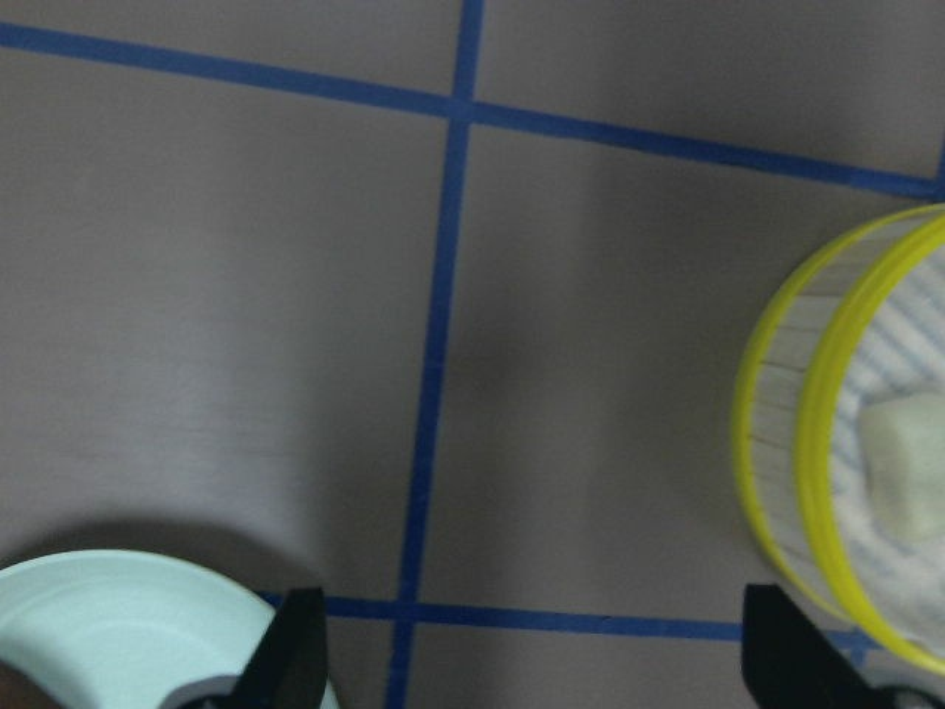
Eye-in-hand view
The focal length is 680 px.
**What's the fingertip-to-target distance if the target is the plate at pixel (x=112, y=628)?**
24.7cm.

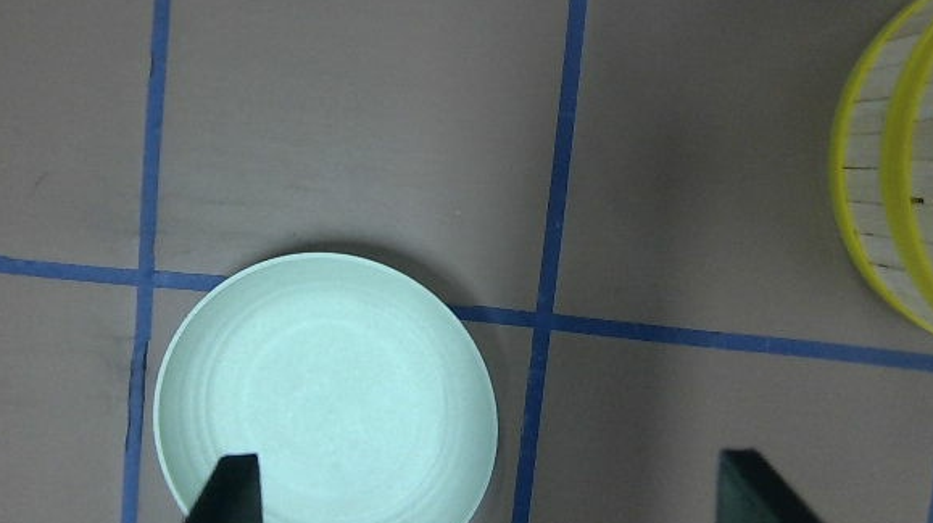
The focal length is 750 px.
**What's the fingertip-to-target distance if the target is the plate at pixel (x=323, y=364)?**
30.5cm.

